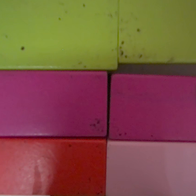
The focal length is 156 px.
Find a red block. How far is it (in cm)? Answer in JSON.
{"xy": [43, 166], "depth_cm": 7.7}
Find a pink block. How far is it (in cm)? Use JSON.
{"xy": [163, 168], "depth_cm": 7.9}
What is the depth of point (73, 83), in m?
0.07
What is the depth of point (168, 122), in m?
0.07
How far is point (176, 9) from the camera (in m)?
0.06
